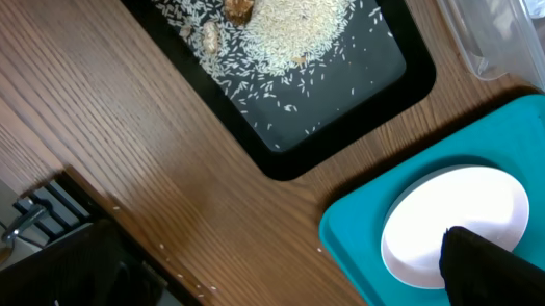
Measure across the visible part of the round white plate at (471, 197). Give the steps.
Actual size ~ 18.4 cm
Edges: (383, 259), (520, 184)
Size in pixels = sqrt((520 - 383)**2 + (259 - 184)**2) = 156 px
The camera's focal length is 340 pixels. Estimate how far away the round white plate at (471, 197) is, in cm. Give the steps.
Depth = focal length * actual size / size in pixels = 340 * 18.4 / 156 = 40.1 cm
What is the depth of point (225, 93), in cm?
32.5
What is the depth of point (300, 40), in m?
0.313
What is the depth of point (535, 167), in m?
0.407
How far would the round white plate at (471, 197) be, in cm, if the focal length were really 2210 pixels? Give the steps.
Depth = focal length * actual size / size in pixels = 2210 * 18.4 / 156 = 260.7 cm
